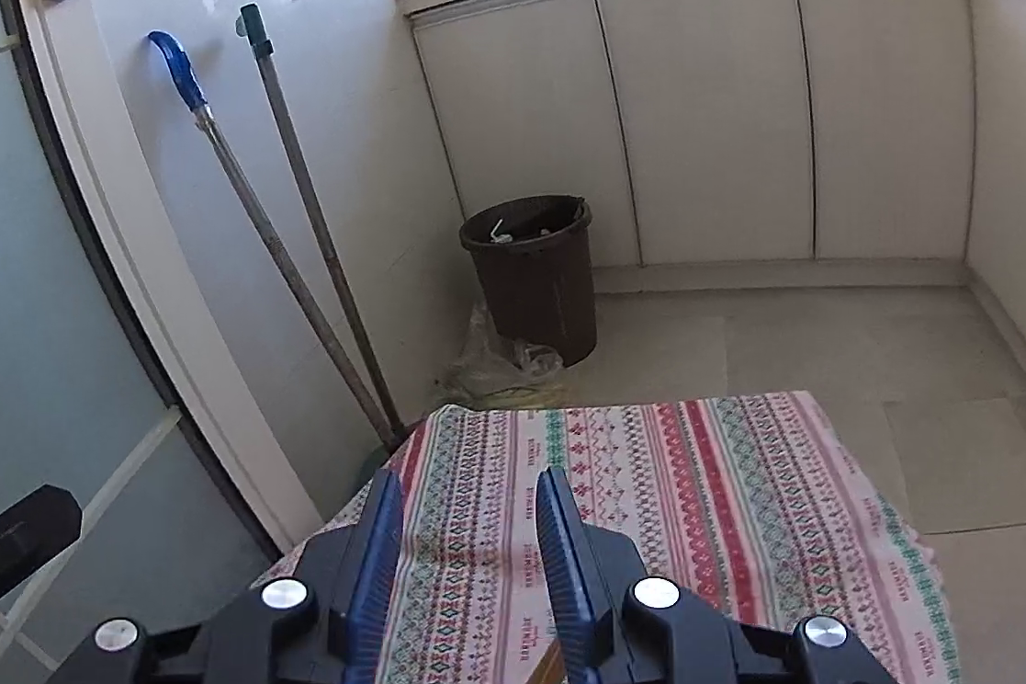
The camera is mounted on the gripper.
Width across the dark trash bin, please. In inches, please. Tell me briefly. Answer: 8.4 inches, roughly.
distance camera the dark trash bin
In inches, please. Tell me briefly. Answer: Somewhere near 38.3 inches.
